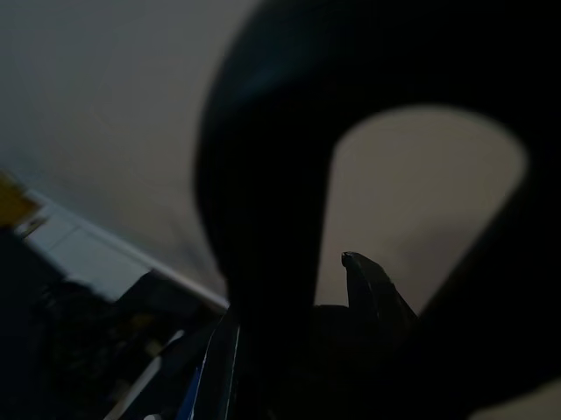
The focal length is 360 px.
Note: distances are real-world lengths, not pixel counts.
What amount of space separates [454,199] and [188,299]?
30.92 inches

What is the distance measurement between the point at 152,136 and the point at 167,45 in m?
0.16

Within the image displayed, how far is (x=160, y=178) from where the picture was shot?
51.9 centimetres

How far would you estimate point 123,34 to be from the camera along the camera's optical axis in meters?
0.32

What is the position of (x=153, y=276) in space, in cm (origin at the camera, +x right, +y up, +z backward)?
(-35.9, -20.6, -102.1)

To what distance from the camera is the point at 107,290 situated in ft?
3.47

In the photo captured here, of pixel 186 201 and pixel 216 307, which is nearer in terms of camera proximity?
pixel 186 201

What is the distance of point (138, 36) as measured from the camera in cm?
31.3

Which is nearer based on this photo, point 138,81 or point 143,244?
point 138,81

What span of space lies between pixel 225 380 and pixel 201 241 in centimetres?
56.5

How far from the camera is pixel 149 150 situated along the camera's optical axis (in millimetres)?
474

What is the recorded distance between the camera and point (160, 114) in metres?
0.39

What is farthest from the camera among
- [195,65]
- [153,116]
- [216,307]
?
[216,307]

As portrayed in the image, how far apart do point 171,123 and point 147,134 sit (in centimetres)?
6.7

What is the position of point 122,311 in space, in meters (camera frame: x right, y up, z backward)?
(-0.396, -0.269, -0.901)

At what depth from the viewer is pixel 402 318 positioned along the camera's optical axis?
0.240 feet

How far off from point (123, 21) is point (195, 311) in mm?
707

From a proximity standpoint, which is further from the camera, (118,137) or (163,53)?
(118,137)

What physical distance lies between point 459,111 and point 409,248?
0.14 meters

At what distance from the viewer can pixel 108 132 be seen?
50.8 cm

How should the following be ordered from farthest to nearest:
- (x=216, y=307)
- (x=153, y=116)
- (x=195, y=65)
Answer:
(x=216, y=307), (x=153, y=116), (x=195, y=65)

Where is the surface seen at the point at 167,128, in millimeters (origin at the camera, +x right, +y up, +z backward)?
(-125, 87, -402)

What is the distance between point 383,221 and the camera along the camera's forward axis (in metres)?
0.30
